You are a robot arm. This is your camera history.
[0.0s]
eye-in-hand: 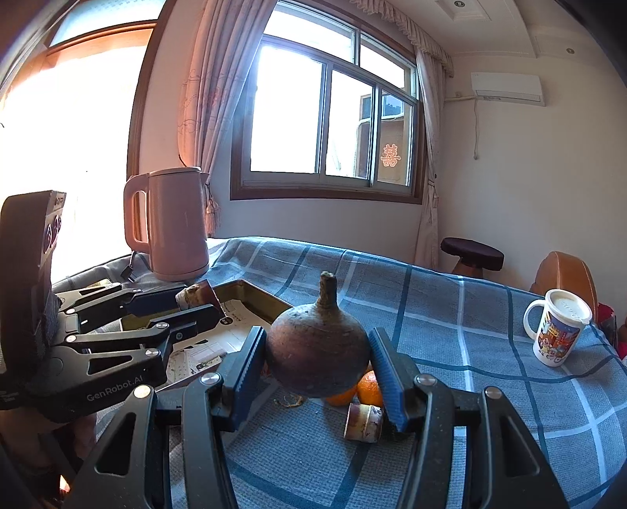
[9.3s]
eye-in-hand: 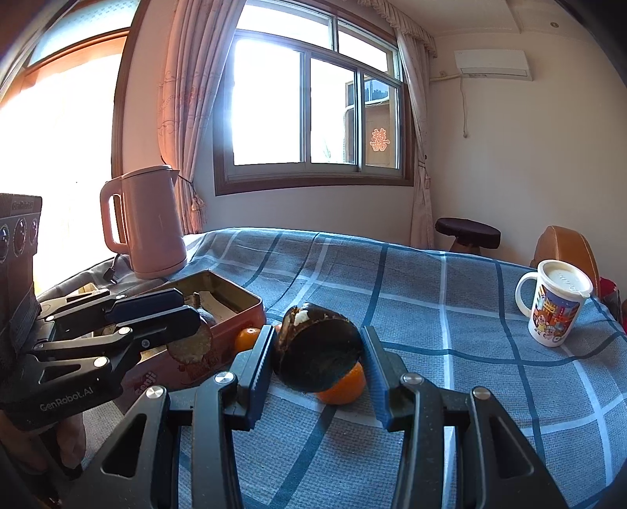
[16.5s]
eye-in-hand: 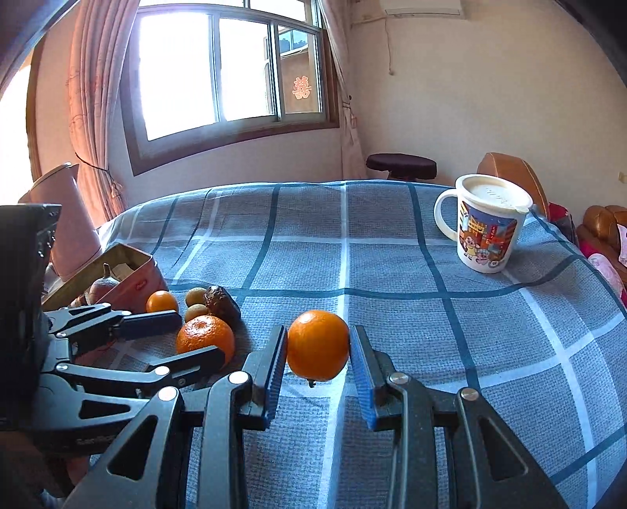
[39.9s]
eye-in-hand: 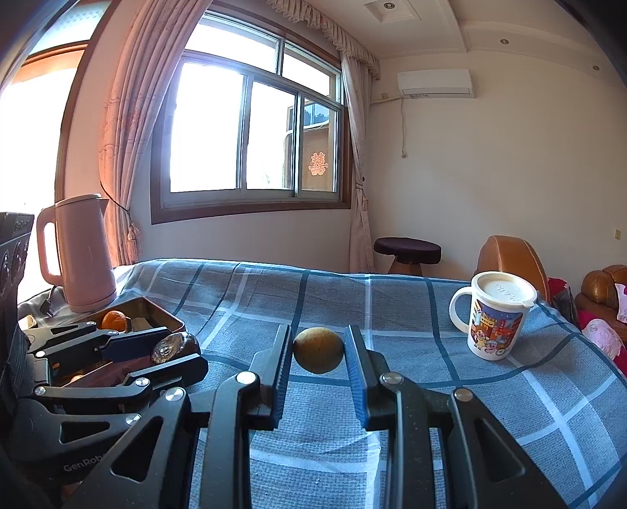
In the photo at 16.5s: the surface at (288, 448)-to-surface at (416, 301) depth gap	0.101 m.
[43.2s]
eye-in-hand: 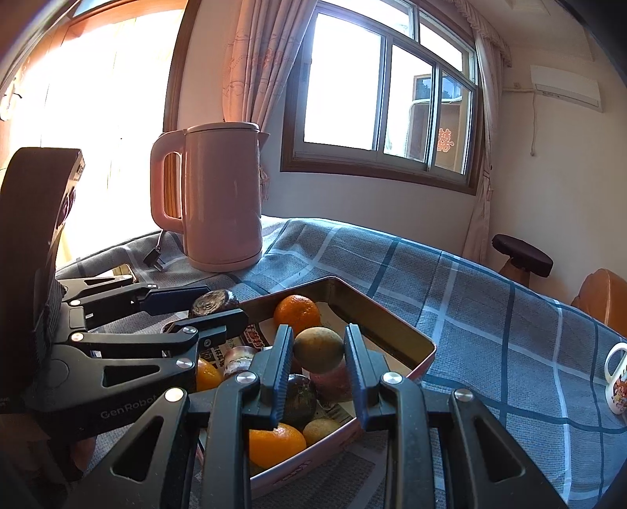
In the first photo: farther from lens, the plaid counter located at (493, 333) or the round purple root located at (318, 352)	The plaid counter.
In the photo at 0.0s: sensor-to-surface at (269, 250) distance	0.503 m.
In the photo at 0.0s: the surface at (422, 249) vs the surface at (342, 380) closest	The surface at (342, 380).
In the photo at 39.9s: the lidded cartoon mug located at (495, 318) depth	0.225 m.
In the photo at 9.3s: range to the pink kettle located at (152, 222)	0.401 m.
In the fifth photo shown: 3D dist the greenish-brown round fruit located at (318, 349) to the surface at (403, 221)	1.600 m.
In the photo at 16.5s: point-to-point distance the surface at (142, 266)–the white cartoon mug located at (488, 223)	0.373 m.
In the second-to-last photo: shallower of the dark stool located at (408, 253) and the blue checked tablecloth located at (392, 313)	The blue checked tablecloth.
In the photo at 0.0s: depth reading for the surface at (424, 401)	0.066 m.
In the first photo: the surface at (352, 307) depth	0.377 m.
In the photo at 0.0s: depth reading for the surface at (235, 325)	0.319 m.
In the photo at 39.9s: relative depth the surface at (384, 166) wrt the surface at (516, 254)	1.401 m.
